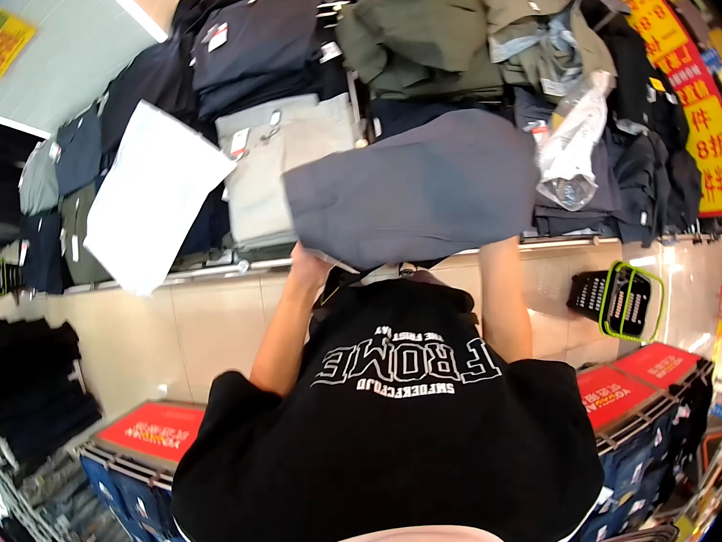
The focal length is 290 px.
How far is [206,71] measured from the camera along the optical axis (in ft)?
1.614

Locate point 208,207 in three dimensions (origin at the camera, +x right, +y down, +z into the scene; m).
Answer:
(-0.341, -0.142, 0.585)

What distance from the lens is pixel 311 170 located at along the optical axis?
0.301m

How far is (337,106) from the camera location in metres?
0.588

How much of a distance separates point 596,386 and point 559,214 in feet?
3.766

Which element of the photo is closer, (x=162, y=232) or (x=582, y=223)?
(x=162, y=232)

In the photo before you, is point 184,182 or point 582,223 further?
point 582,223

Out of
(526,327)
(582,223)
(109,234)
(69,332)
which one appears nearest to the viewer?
(526,327)

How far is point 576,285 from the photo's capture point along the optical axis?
129.9 cm

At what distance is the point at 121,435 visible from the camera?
886 mm

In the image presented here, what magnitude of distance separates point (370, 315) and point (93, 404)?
2.402 m

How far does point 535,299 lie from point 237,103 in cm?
165.2

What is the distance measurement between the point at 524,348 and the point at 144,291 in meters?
0.783

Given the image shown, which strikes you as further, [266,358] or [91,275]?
[91,275]

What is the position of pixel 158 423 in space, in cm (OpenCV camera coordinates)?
(-103.0, 79.7, 109.0)

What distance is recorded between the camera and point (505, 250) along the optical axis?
339 millimetres

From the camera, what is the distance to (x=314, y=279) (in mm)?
392

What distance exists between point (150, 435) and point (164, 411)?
0.325 m

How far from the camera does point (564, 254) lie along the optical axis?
1346 millimetres

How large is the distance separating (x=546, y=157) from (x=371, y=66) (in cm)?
43.3

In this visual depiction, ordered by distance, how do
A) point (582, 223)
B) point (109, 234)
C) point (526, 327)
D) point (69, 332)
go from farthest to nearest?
point (69, 332) > point (582, 223) > point (109, 234) > point (526, 327)

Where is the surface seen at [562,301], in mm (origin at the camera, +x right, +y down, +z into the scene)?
(1160, 177, 1388)

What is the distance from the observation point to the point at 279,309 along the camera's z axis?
1.316 feet
